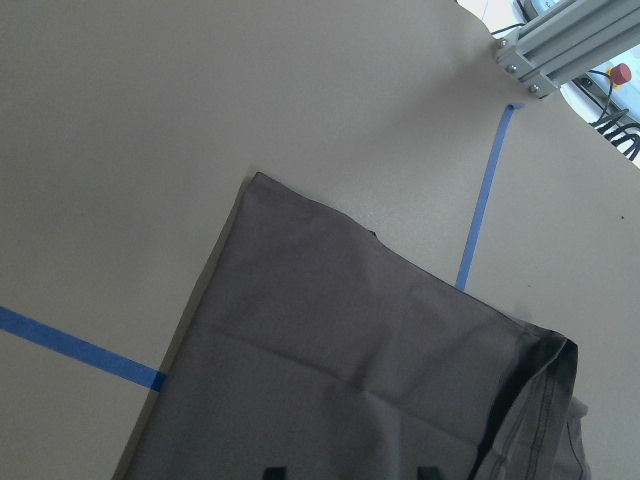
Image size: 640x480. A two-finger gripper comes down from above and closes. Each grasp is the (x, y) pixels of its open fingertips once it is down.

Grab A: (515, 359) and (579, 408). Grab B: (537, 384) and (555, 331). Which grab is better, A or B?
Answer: A

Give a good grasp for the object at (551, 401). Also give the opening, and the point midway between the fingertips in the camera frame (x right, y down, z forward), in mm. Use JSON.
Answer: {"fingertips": [[521, 339], [576, 400]], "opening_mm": 82, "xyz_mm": [197, 110, 399]}

